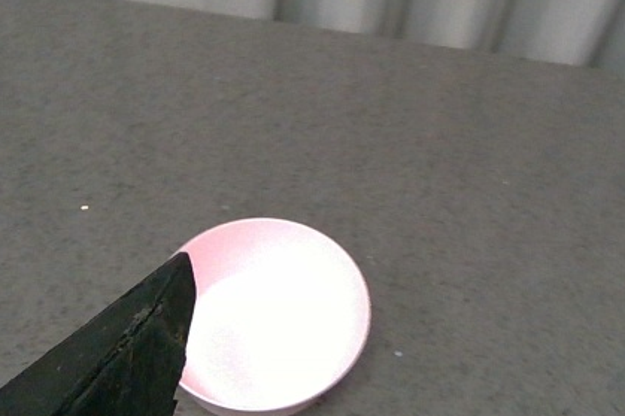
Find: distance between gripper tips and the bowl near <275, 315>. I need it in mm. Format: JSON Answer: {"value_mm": 306}
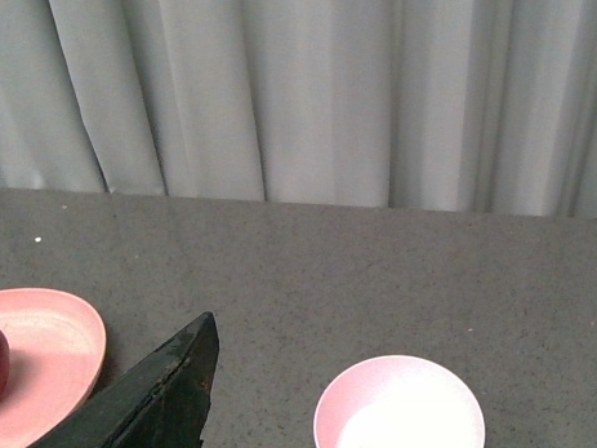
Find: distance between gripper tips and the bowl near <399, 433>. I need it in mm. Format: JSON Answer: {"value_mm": 348}
